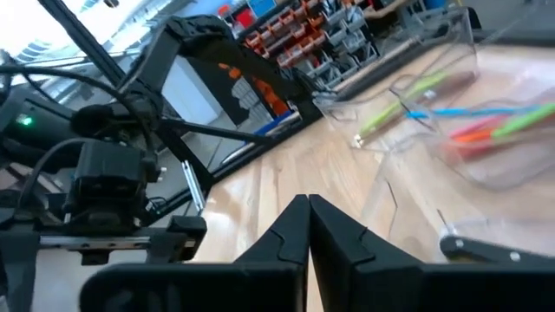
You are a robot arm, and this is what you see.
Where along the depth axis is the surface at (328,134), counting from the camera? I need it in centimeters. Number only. 64.5
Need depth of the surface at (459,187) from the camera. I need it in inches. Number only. 12.4
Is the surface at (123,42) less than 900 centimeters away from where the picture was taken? yep
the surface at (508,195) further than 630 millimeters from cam nope
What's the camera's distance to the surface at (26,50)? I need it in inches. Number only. 139.9
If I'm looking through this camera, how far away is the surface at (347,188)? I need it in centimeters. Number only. 43.7
